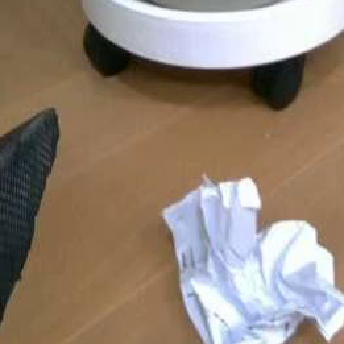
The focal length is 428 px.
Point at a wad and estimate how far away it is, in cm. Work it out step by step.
Pixel: (252, 289)
Opposite edges: (187, 315), (314, 229)
Apparent size = sqrt((314 - 187)^2 + (315 - 229)^2) = 153 px
True size ≈ 11.9 cm
Distance from the camera = focal length * true size / apparent size = 428 * 11.9 / 153 = 33.3 cm
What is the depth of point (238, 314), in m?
0.32
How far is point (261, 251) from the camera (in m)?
0.34
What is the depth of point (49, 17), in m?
0.69
